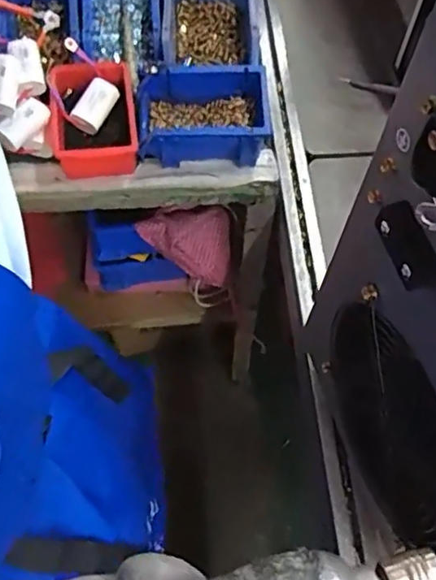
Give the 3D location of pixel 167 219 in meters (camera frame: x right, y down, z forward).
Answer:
(-0.072, -0.102, 0.886)

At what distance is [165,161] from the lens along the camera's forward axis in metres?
0.765

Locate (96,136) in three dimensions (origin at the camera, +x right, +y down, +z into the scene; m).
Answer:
(-0.151, -0.192, 0.766)

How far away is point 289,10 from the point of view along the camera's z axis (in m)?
0.966

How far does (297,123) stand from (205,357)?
744mm

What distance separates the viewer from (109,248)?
0.951 m

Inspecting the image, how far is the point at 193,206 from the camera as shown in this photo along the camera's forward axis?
2.864 feet

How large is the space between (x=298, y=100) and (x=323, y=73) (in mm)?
58

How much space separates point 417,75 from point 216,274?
0.684m

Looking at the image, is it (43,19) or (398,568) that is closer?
(398,568)

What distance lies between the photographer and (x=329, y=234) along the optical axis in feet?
2.488

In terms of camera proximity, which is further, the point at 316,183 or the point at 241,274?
the point at 241,274

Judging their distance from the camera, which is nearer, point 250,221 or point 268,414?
point 250,221

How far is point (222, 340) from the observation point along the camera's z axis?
1.693 meters

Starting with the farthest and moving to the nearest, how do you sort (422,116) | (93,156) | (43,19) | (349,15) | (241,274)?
(241,274) > (349,15) > (43,19) > (93,156) > (422,116)

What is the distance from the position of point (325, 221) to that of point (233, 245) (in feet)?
0.797

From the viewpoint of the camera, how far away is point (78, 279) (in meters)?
1.072

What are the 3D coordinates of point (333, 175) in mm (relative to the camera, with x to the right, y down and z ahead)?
(152, -151, 796)

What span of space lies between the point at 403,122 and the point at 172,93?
491 mm

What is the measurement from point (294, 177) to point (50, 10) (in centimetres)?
39.2

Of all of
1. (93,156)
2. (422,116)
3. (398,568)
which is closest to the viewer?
(398,568)

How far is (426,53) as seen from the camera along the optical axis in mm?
303

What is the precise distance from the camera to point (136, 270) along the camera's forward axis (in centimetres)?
102.2
